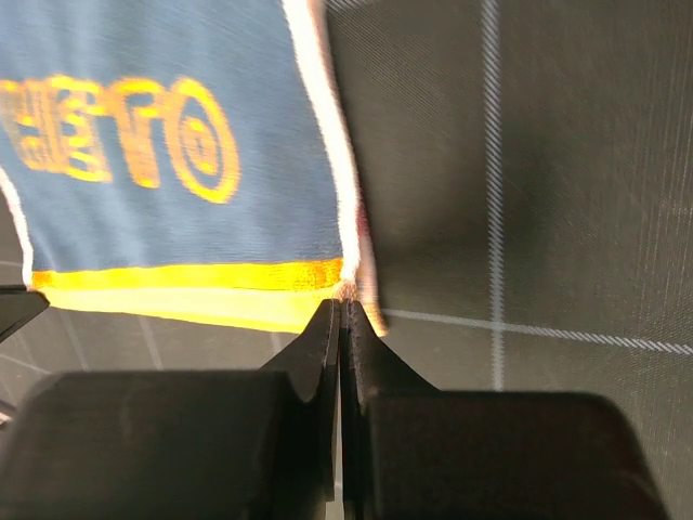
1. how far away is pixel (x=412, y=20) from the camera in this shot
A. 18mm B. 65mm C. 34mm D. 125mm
D
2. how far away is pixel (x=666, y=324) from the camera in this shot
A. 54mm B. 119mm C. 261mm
B
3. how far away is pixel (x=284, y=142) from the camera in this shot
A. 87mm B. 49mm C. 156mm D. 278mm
C
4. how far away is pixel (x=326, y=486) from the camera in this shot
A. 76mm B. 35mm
A
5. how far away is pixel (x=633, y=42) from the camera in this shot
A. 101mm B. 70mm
A
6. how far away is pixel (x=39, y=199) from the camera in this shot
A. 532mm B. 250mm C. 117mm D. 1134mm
B
